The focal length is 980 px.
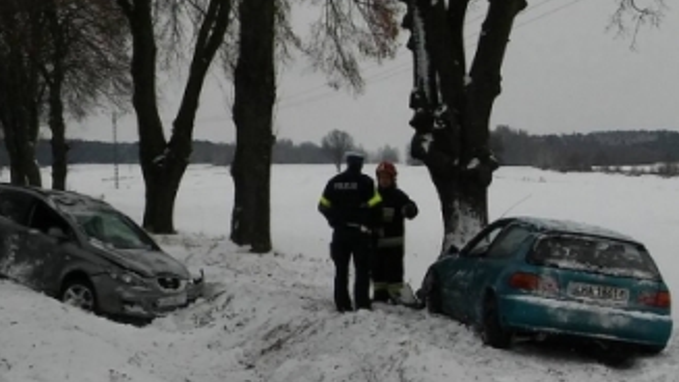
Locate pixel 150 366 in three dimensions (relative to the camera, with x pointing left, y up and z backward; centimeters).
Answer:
(189, -178, -1005)

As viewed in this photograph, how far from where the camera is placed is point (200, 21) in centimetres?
2409

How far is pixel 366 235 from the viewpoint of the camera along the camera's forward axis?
11.5 meters

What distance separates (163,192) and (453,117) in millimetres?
11839

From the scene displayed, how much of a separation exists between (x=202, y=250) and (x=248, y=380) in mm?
9744

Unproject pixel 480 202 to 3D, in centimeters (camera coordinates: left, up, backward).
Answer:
(-195, -16, -1344)

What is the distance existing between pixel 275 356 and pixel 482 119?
4.61m

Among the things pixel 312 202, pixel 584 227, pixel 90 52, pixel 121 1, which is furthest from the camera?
pixel 312 202

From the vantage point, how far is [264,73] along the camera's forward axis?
771 inches

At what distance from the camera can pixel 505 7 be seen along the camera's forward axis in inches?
527

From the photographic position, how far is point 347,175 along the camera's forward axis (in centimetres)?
1154

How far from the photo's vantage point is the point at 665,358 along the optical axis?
1001cm

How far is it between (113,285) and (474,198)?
5.02 metres

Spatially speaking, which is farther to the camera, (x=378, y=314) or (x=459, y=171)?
(x=459, y=171)

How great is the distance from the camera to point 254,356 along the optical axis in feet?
36.5

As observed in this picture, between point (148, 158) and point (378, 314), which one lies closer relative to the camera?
point (378, 314)

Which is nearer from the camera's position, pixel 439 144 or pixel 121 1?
pixel 439 144

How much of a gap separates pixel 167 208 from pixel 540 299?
51.5 feet

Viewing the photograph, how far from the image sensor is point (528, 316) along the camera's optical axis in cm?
958

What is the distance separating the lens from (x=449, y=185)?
1357 centimetres

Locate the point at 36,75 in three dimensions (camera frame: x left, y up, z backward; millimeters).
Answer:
(10945, 4083, -37938)

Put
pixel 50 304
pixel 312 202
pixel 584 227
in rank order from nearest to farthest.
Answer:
pixel 584 227 < pixel 50 304 < pixel 312 202

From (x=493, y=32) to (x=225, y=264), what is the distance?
6994 millimetres
